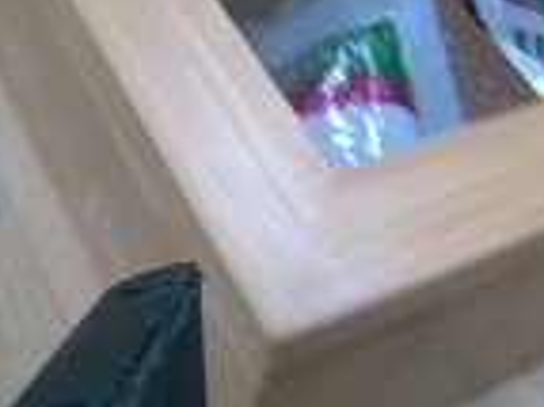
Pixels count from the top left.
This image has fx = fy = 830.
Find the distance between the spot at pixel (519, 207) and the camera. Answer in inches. roughly 5.2 in
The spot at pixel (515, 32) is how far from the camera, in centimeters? roughly 19.3 cm
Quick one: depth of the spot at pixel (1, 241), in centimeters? roughly 22.1 cm
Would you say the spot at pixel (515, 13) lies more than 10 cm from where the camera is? yep
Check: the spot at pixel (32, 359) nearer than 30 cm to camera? yep
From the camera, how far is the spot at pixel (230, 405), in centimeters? roughly 14.1 cm
